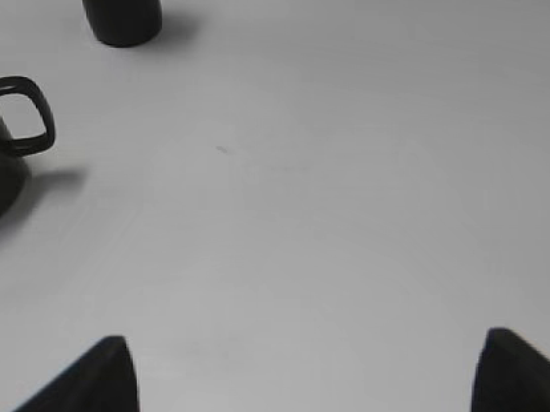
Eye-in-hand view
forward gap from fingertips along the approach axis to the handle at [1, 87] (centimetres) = 28.9
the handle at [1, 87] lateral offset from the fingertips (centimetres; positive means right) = -17.2
